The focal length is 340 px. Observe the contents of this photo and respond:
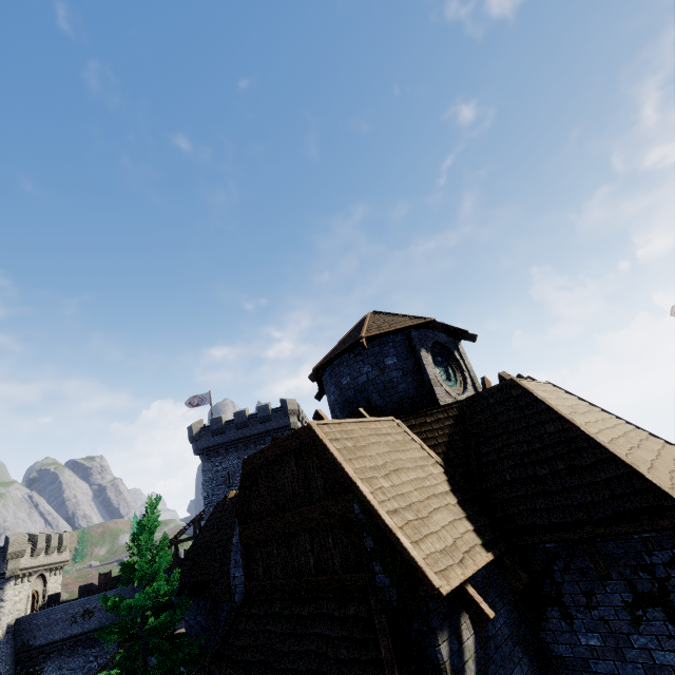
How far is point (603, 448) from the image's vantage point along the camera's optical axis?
245 inches

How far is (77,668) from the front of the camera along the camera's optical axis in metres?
29.5

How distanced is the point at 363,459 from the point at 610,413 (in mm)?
8300

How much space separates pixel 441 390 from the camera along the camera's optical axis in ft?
33.9

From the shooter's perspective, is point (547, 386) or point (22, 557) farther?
point (22, 557)

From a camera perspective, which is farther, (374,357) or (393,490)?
(374,357)

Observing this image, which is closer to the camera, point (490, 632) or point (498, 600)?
point (490, 632)

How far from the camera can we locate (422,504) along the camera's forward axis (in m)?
6.52

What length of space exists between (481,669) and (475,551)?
5.02 ft

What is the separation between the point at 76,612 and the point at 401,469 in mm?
41061

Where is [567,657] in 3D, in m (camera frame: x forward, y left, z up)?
(6.07, -4.14, -5.75)

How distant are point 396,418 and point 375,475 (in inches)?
117

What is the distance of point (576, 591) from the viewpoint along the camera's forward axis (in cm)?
610

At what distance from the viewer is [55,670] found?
29438 mm

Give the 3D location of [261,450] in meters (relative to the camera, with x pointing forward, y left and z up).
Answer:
(8.62, 1.95, -2.90)

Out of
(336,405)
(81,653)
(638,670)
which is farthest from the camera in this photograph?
(81,653)

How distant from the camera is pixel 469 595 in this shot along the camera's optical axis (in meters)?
5.19

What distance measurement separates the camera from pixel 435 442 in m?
8.77

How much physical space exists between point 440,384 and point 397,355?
1.63 m

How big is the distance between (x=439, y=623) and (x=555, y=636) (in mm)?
3120

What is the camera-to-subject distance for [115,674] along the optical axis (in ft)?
39.9

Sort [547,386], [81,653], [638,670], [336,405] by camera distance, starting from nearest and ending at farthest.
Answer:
1. [638,670]
2. [547,386]
3. [336,405]
4. [81,653]

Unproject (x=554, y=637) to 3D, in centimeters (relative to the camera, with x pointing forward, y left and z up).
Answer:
(624, -401, -555)
